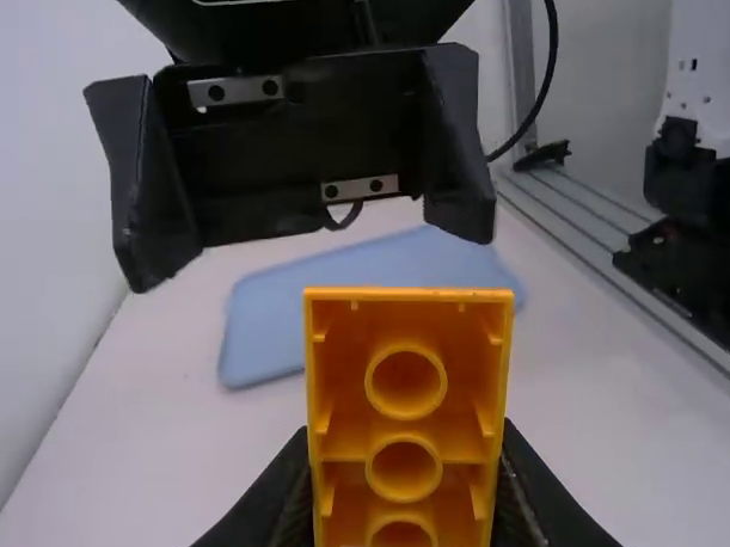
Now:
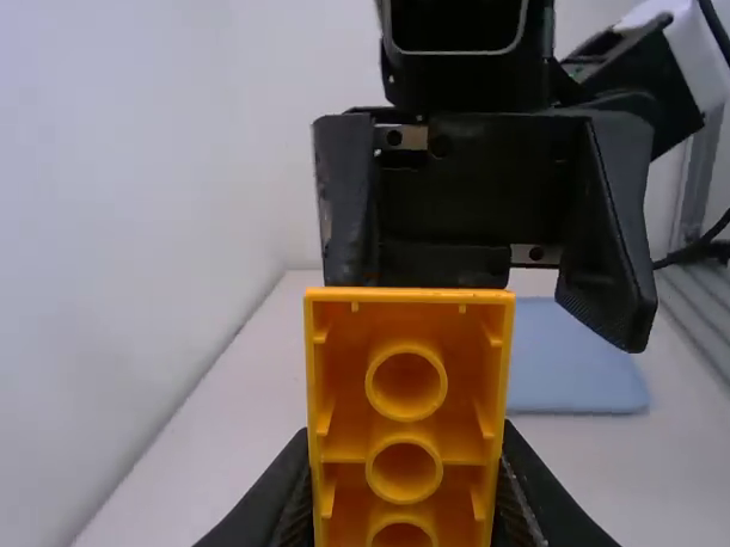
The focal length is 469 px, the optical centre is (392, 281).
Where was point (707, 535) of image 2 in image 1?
[587, 387]
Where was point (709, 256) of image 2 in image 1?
[546, 158]
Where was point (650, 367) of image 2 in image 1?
[513, 260]
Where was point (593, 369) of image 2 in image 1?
[467, 278]
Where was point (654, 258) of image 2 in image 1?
[500, 170]
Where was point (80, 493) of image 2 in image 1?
out of view
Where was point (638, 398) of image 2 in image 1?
[511, 292]
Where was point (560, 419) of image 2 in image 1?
hidden
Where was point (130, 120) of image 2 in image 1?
out of view
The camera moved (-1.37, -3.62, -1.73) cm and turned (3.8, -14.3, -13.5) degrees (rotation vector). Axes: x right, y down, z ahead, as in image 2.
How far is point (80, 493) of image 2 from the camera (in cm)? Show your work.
Match in image 1: out of view, so can't triangulate
Depth ≈ 47.7 cm
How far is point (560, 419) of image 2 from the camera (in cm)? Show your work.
Match in image 1: hidden, so can't triangulate
Depth ≈ 53.1 cm
